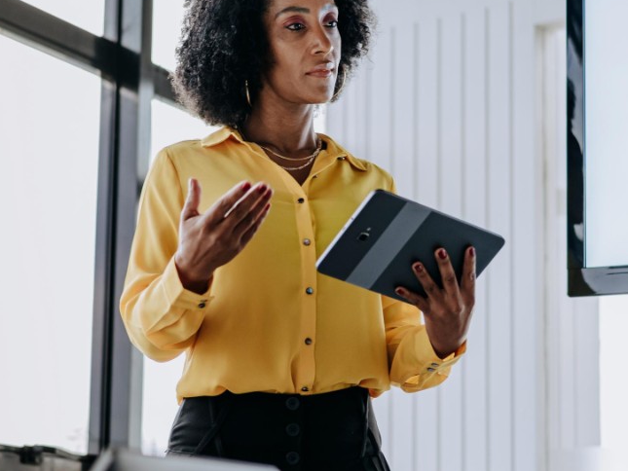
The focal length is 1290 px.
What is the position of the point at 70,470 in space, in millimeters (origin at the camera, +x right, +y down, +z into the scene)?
(-633, 611, 3327)

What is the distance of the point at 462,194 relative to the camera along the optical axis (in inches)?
150

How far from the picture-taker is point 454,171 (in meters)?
3.82

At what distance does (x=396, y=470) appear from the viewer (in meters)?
3.76

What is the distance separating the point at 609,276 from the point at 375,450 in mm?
982

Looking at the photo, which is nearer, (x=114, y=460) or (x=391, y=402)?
(x=114, y=460)

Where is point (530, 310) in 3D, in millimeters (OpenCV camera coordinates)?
(604, 211, 3620)

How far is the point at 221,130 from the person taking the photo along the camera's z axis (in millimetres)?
2343

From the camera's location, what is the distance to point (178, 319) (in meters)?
2.07

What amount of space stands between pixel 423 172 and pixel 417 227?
1.83m

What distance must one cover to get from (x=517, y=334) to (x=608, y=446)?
39cm

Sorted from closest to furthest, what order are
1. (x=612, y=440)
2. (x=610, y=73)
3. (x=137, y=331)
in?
(x=137, y=331)
(x=610, y=73)
(x=612, y=440)

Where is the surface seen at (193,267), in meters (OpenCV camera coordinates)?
(-0.19, 0.05, 2.01)

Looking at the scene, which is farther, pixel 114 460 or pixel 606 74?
pixel 606 74

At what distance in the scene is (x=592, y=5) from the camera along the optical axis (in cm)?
298

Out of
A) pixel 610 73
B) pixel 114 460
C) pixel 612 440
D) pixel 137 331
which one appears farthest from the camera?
pixel 612 440

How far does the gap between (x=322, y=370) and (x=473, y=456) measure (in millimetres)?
1643

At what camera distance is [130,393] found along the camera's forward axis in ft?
12.0

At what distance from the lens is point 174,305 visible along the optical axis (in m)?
2.04

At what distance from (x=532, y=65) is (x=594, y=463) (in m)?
1.14

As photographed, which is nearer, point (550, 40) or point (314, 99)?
point (314, 99)

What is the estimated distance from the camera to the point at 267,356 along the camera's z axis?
6.91 ft

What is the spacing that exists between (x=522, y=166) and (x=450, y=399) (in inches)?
27.5
